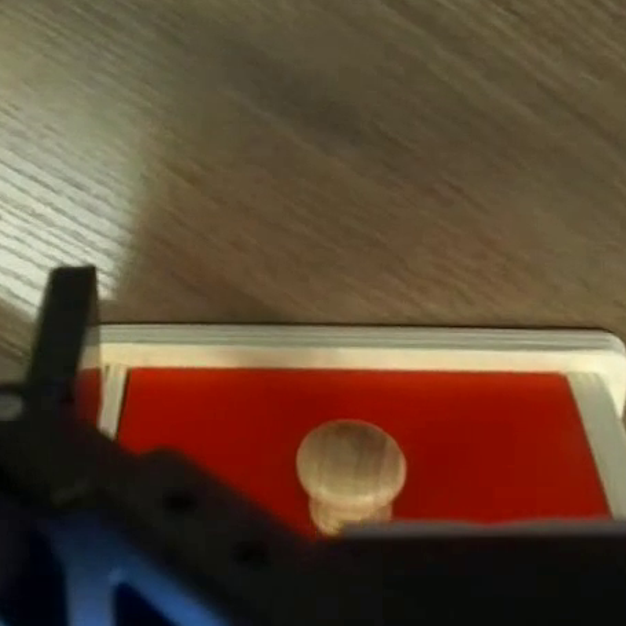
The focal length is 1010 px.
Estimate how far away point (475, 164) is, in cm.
24.1
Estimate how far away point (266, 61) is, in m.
0.231
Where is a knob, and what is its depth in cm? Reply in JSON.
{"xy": [351, 464], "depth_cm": 20.5}
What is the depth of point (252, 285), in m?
0.269
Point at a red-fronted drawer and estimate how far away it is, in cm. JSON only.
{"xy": [475, 443], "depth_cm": 22.8}
